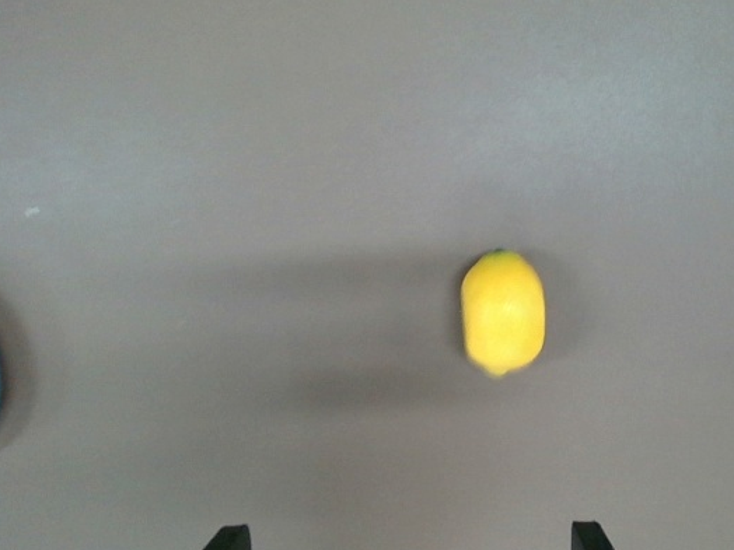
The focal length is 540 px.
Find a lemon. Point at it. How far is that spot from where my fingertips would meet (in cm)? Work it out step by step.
Where the fingertips would meet: at (411, 532), depth ≈ 16.4 cm
Lemon: at (502, 291), depth ≈ 37.7 cm
Ahead = object depth − fingertip depth = 37.7 − 16.4 = 21.3 cm
Right of the fingertips ≈ 4.9 cm
Down from the fingertips ≈ -9.0 cm
Distance = √(ahead² + right² + down²) = √(21.3² + 4.9² + (-9.0)²) = 23.6 cm
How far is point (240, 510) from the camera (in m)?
0.500
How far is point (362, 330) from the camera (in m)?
0.443
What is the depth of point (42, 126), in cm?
41.6
